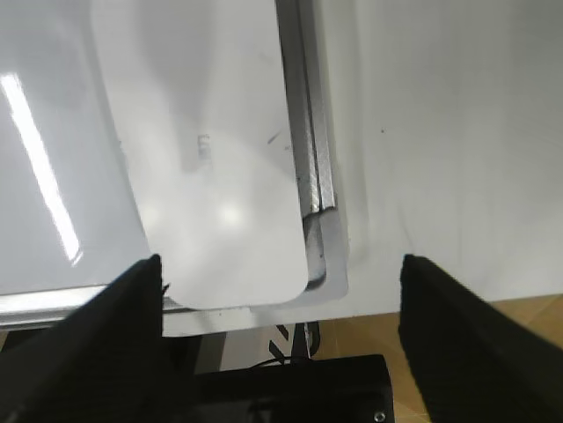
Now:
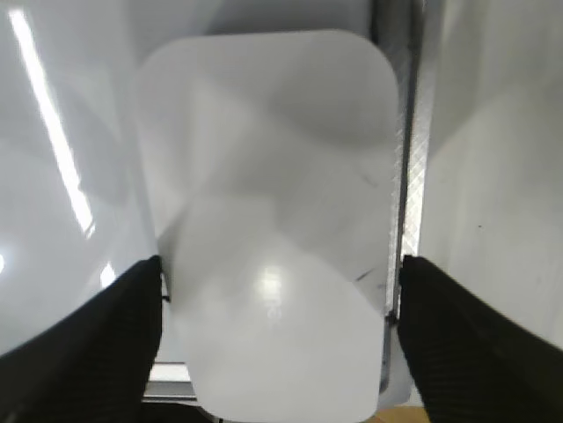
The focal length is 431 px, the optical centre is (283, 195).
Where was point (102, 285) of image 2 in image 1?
[81, 216]
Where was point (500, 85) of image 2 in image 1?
out of view
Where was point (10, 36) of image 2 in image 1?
out of view
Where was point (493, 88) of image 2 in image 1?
out of view
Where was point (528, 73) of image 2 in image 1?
out of view
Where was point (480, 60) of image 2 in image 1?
out of view
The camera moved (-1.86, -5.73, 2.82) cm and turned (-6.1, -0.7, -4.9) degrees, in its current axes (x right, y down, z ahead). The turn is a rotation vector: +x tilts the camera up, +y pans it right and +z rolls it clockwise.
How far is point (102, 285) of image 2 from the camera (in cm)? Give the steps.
Match in image 1: (81, 216)
Lens distortion: small
Corrected for the turn = (81, 216) rotated by (6.1, 0.7, 4.9) degrees = (88, 153)
Disparity in y = 153 - 285 = -132 px
Pixels from centre = 153 - 195 = -42 px
Depth = (focal length * move down - pixels from centre * move ahead) / disparity = (431 * (-5.73) - (-42) * 2.82) / (-132) = (-2469.63 - (-118.44)) / (-132) = -2351.19 / (-132) = 17.8 cm
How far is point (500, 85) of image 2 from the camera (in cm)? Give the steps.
Match in image 1: out of view, so can't triangulate
Depth by eye ~ 12.7 cm
